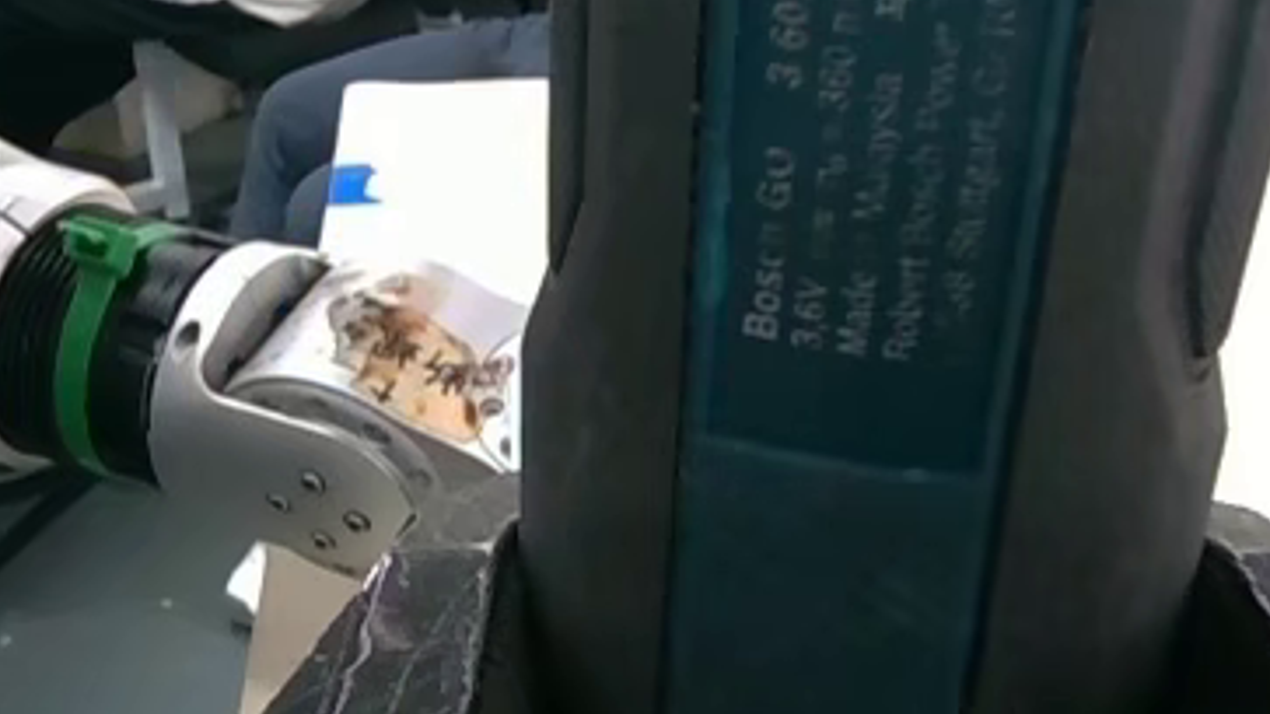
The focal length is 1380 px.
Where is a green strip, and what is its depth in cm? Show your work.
Pixel: (110, 250)
Opposite edges: (57, 427), (123, 221)
Span in the image = √((123 - 57)² + (427 - 221)²) = 216 px
Physical span ≈ 4.4 cm
Distance = focal length × physical span / span in the image = 1380 × 4.4 / 216 = 28.1 cm
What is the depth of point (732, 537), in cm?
6.5
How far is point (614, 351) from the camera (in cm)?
6.4
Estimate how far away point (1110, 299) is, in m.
0.060
